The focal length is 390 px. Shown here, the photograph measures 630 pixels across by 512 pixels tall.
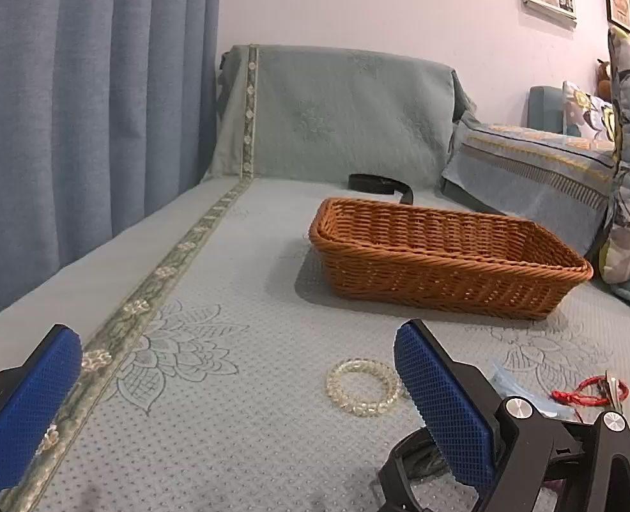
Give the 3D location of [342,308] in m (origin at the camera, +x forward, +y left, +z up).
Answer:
(0.353, -0.026, -0.047)

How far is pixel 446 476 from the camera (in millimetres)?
179

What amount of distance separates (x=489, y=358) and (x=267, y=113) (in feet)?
3.459

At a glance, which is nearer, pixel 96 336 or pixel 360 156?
pixel 96 336

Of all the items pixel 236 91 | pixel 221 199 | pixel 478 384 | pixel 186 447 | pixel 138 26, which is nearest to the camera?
pixel 478 384

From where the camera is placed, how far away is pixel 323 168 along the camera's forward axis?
3.864ft

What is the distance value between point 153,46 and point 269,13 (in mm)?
683

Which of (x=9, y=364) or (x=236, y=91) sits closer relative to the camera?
(x=9, y=364)

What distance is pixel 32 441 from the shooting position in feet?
0.217

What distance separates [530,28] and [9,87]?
1.727m

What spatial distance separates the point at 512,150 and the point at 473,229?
0.529 meters

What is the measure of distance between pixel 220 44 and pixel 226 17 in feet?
0.352

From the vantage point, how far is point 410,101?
3.859 ft

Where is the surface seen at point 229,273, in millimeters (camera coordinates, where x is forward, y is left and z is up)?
(407, 90, -19)

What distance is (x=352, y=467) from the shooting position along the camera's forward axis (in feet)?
0.604

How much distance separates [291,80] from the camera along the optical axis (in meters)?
1.152

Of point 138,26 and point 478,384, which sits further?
point 138,26

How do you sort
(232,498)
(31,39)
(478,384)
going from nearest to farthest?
(478,384), (232,498), (31,39)

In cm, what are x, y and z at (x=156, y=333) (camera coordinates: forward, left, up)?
(28.2, 12.0, -6.2)

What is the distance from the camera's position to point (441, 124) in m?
1.188

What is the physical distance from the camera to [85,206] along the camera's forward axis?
0.567m

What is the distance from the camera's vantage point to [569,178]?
61.9 centimetres

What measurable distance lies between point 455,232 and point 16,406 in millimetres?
485
